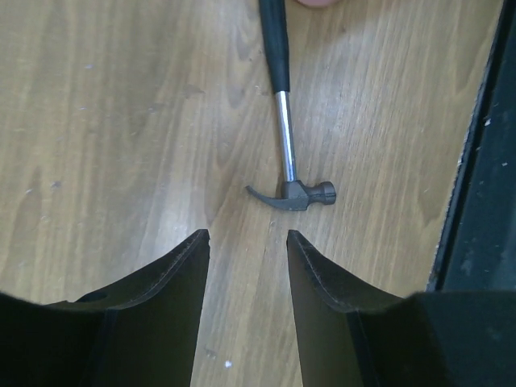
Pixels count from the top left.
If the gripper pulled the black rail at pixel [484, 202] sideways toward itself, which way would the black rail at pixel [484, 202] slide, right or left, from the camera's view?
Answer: left
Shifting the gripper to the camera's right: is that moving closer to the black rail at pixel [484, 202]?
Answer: yes
